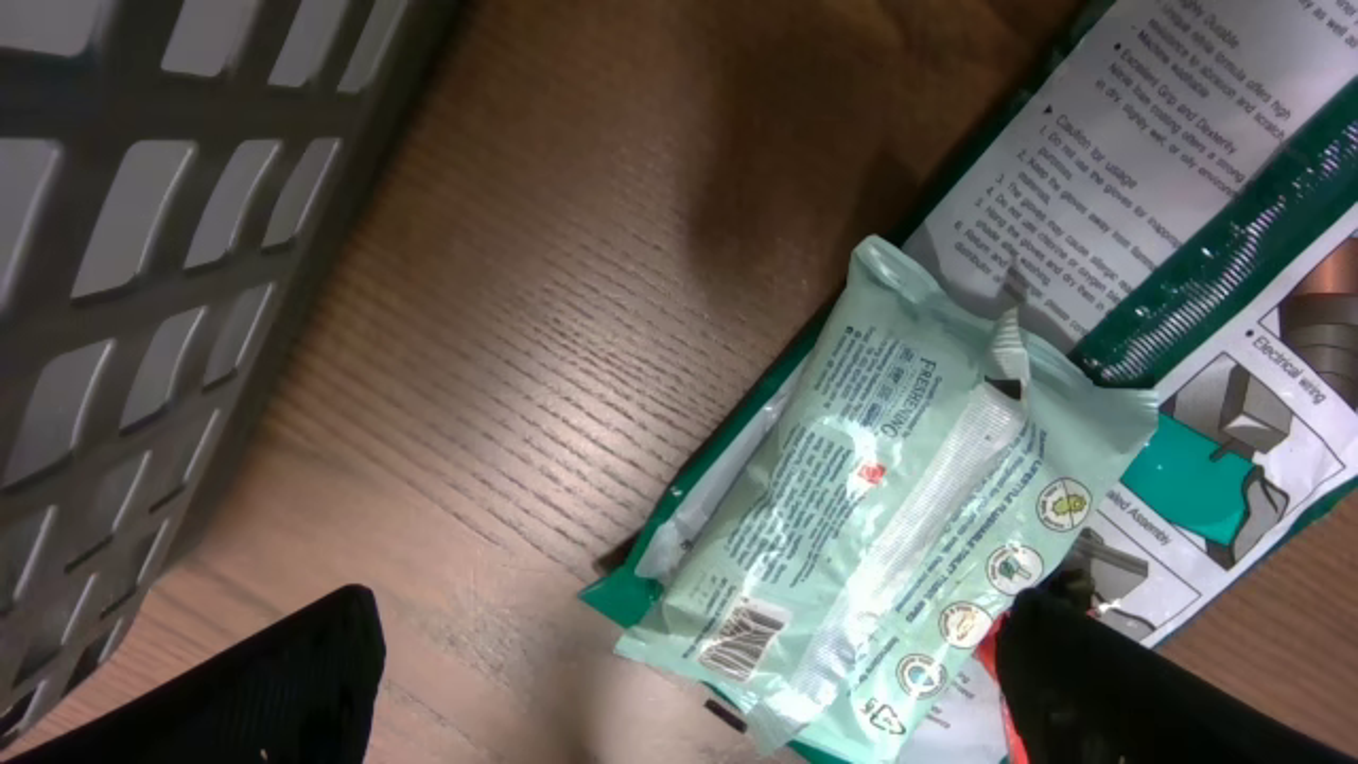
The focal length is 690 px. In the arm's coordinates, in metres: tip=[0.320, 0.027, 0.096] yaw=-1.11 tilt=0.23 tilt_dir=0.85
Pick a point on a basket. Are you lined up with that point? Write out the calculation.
Basket: pixel (172, 213)
Where the gripper would land: (714, 408)
Offset right in the image ≈ -0.083 m
Offset up in the image ≈ 0.055 m
Image right, in the arm's axes = (cos(yaw), sin(yaw)) = (cos(-1.11), sin(-1.11)) = (0.445, -0.896)
Image up, in the arm's axes = (-sin(yaw), cos(yaw)) = (0.896, 0.445)
Move = offset right · image right + offset up · image up = -0.083 · (0.445, -0.896) + 0.055 · (0.896, 0.445) = (0.012, 0.099) m
New position = tip + move = (0.320, 0.027) + (0.012, 0.099) = (0.332, 0.126) m
Length of the move = √(0.012² + 0.099²) = 0.100 m
Lined up (within 0.02 m)? 0.100 ≥ 0.02, so no
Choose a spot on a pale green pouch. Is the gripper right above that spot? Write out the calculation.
Pale green pouch: pixel (892, 529)
Where the gripper would land: (714, 408)
Offset right in the image ≈ 0.045 m
Offset up in the image ≈ -0.019 m
Image right, in the arm's axes = (cos(yaw), sin(yaw)) = (cos(-1.11), sin(-1.11)) = (0.445, -0.896)
Image up, in the arm's axes = (-sin(yaw), cos(yaw)) = (0.896, 0.445)
Move = offset right · image right + offset up · image up = 0.045 · (0.445, -0.896) + (-0.019) · (0.896, 0.445) = (0.003, -0.049) m
New position = tip + move = (0.320, 0.027) + (0.003, -0.049) = (0.323, -0.022) m
Length of the move = √(0.003² + (-0.049)²) = 0.049 m
Lined up (within 0.02 m)? 0.049 ≥ 0.02, so no
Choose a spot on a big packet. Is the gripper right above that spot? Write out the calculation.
Big packet: pixel (1189, 192)
Where the gripper would land: (714, 408)
Offset right in the image ≈ 0.110 m
Offset up in the image ≈ 0.062 m
Image right, in the arm's axes = (cos(yaw), sin(yaw)) = (cos(-1.11), sin(-1.11)) = (0.445, -0.896)
Image up, in the arm's axes = (-sin(yaw), cos(yaw)) = (0.896, 0.445)
Move = offset right · image right + offset up · image up = 0.110 · (0.445, -0.896) + 0.062 · (0.896, 0.445) = (0.105, -0.071) m
New position = tip + move = (0.320, 0.027) + (0.105, -0.071) = (0.425, -0.044) m
Length of the move = √(0.105² + (-0.071)²) = 0.127 m
Lined up (within 0.02 m)? 0.127 ≥ 0.02, so no
